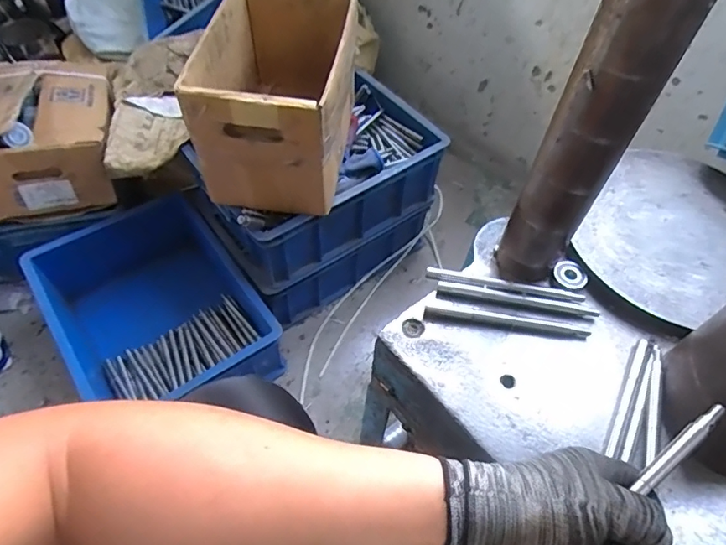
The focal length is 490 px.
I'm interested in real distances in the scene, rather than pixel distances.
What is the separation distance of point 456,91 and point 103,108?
797 mm

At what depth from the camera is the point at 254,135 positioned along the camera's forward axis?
2.175 ft

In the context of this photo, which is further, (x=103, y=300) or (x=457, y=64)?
(x=457, y=64)

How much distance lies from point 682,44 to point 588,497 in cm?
29.3

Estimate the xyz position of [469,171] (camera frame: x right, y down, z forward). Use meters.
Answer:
(0.266, -0.251, 1.219)

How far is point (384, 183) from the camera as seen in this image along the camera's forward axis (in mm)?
838

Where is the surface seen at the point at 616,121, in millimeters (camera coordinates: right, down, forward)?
(191, -114, 364)

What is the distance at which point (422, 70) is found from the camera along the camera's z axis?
1.31 metres

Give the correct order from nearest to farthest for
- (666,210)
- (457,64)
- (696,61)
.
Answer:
(666,210), (696,61), (457,64)

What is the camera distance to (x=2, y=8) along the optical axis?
4.313 ft

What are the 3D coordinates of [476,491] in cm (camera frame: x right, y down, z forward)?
(6.7, 12.8, 28.2)

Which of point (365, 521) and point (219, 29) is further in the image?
point (219, 29)

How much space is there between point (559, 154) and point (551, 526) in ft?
0.92

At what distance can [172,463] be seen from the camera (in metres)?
0.28

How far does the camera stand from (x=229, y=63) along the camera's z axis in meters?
0.78

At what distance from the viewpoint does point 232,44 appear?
774mm

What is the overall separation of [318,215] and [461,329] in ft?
1.19

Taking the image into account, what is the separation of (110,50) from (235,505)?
4.362 ft

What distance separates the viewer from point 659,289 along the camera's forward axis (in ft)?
1.61

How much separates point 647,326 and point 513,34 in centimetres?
81.1

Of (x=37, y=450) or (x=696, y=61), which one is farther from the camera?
(x=696, y=61)

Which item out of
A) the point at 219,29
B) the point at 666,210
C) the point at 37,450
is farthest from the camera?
the point at 219,29

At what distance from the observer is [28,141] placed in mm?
844
